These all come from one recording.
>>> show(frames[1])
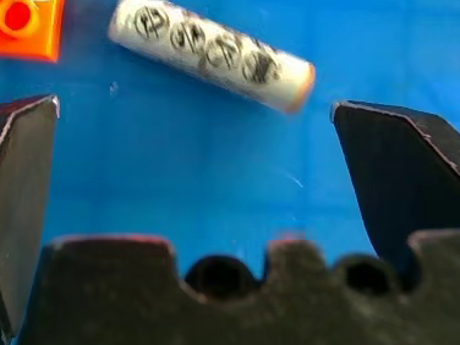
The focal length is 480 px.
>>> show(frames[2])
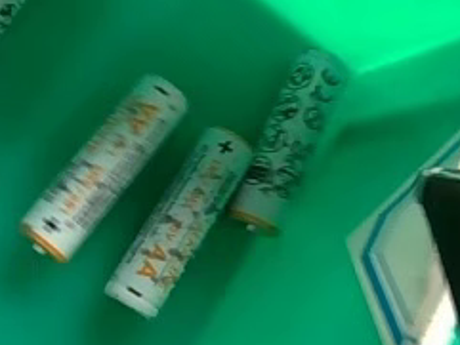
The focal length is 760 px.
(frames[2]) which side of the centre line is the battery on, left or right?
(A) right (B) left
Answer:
(B)
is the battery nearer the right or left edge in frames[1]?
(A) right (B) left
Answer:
(B)
